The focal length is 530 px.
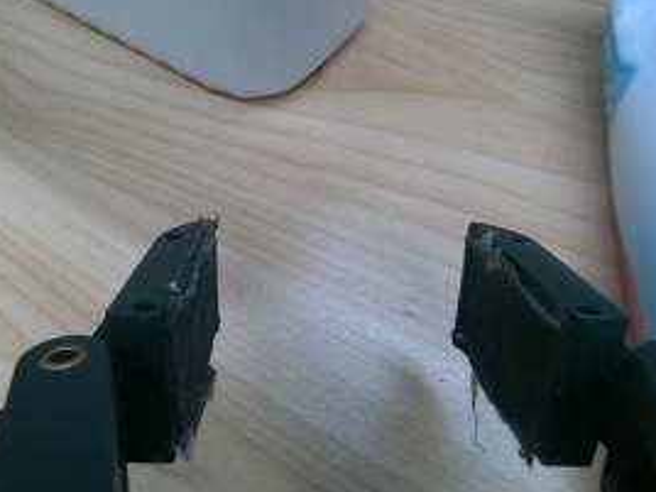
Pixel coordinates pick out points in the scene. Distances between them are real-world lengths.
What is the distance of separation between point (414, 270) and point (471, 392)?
3.2cm

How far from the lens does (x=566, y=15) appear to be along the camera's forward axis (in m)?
0.196

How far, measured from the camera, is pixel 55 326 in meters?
0.122

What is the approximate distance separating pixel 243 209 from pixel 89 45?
87 millimetres

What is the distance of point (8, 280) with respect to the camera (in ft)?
0.418

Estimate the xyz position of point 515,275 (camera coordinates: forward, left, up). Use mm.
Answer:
(85, -29, -5)

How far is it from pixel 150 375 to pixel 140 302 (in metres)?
0.010

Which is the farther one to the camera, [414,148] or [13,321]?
[414,148]

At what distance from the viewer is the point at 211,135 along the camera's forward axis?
15.6cm

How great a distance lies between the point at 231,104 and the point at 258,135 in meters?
0.016

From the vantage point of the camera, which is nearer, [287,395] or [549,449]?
[549,449]

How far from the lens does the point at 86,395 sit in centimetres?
5.9

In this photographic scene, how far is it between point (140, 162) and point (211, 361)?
63 mm

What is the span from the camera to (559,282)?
3.13 inches

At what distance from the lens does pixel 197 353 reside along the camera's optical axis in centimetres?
8.4

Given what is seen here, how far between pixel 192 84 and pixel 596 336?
0.452 ft

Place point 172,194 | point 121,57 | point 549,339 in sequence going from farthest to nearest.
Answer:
1. point 121,57
2. point 172,194
3. point 549,339

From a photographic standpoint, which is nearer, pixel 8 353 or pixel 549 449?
pixel 549 449

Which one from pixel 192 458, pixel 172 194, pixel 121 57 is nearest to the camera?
pixel 192 458

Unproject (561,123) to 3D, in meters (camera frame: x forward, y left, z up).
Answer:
(0.167, -0.071, 0.038)

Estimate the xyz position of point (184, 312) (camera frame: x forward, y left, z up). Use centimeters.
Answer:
(7.5, 2.1, -1.0)

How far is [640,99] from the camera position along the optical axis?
13.7cm

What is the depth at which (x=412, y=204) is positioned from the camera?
0.483 ft
